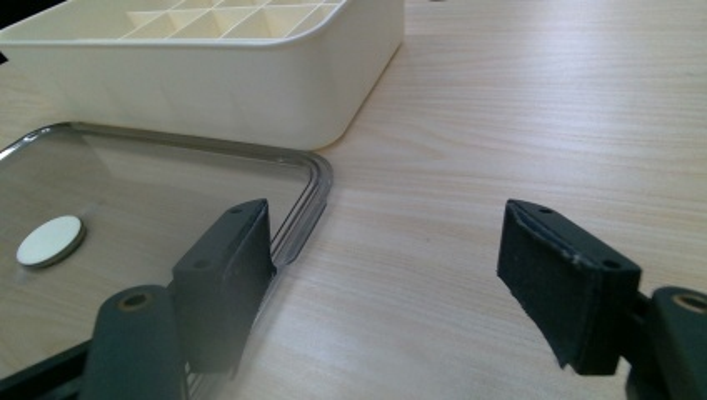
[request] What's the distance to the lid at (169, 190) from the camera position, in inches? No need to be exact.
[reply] Around 9 inches.
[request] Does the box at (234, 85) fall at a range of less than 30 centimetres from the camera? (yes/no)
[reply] yes
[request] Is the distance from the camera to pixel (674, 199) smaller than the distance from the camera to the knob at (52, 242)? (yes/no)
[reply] yes
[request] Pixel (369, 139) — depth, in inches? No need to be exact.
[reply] Close to 9 inches.
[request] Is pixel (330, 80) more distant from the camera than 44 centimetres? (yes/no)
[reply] no
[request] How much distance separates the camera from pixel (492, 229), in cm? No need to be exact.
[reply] Around 17 centimetres.
